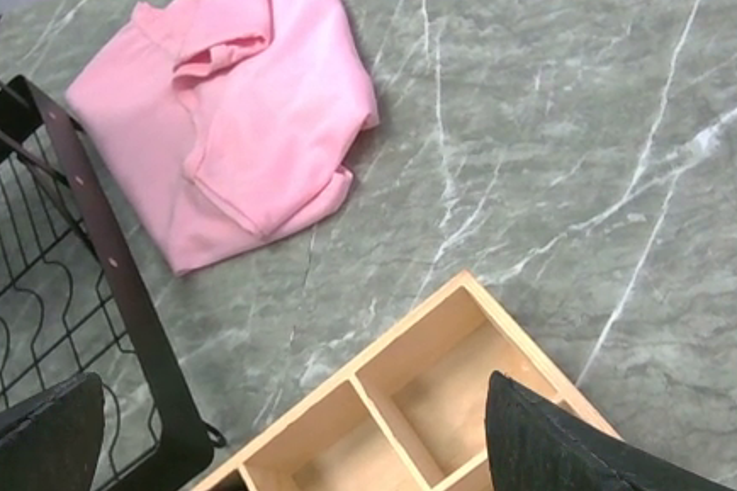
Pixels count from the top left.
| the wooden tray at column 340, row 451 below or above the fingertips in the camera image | below |
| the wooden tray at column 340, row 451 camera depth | 38.2 cm |
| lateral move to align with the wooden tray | right: 2.0 cm |
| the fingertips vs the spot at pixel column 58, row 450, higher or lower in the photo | higher |
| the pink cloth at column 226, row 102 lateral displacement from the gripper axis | left: 6.4 cm |
